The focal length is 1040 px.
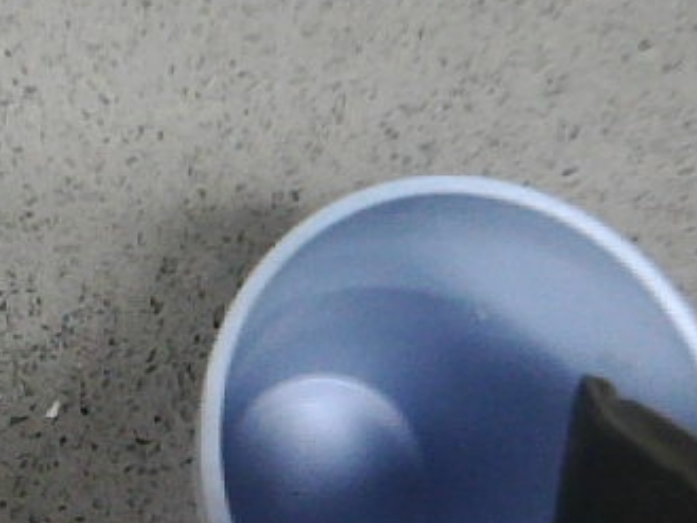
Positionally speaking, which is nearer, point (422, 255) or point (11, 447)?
point (422, 255)

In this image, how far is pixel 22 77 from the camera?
0.256 m

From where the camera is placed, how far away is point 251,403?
0.814 feet

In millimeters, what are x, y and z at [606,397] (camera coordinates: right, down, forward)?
(25, 13, 106)

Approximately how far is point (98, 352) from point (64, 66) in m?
0.075

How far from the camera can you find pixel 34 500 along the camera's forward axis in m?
0.231

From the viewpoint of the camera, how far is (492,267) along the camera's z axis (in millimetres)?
186

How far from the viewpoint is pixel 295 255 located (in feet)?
0.503

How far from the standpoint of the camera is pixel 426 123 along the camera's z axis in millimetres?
278

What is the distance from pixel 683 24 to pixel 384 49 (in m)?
0.088

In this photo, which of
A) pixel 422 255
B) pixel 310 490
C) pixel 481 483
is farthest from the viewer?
pixel 310 490

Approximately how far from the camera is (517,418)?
20.9 centimetres

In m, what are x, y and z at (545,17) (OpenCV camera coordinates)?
(0.054, -0.068, 0.295)

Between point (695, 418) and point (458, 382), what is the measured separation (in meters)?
0.071

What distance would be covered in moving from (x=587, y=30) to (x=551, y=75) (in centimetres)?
1.8

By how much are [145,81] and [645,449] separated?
0.195 meters

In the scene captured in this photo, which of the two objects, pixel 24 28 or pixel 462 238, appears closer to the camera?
pixel 462 238

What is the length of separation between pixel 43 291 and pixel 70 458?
0.132ft

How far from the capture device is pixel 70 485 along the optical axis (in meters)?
0.233

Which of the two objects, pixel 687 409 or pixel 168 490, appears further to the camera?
pixel 168 490

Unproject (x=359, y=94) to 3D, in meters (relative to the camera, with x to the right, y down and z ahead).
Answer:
(0.003, -0.044, 0.276)

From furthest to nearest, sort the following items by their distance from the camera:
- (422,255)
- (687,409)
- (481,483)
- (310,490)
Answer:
(310,490)
(481,483)
(422,255)
(687,409)

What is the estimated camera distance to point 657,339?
16.6cm
